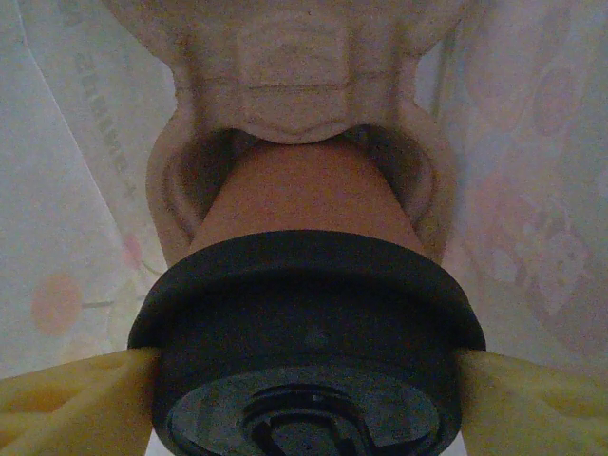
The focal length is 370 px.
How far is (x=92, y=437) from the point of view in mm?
66

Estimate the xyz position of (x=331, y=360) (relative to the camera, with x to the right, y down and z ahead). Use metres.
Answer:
(0.005, 0.023, 0.065)

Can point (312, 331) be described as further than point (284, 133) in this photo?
No

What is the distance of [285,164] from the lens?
4.10 inches

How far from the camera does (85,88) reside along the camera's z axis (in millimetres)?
148

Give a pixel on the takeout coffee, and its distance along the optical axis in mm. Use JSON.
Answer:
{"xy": [304, 195], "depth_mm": 93}

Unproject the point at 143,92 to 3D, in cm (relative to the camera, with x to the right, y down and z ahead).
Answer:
(-6.3, -5.4, 14.8)

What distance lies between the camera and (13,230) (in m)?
0.18

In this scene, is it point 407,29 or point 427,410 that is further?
point 407,29

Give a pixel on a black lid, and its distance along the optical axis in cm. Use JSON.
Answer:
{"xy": [304, 294], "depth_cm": 7.3}

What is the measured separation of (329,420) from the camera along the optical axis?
76mm

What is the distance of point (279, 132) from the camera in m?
0.11

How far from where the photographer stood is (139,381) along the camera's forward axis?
0.08 meters

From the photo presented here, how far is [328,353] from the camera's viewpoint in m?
0.07

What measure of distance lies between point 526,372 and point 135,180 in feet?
0.53

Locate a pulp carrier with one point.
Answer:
(294, 66)

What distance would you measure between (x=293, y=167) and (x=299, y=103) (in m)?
0.02

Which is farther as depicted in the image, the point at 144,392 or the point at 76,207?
the point at 76,207

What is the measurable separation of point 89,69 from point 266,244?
0.12 meters

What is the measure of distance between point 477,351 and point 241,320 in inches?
2.20
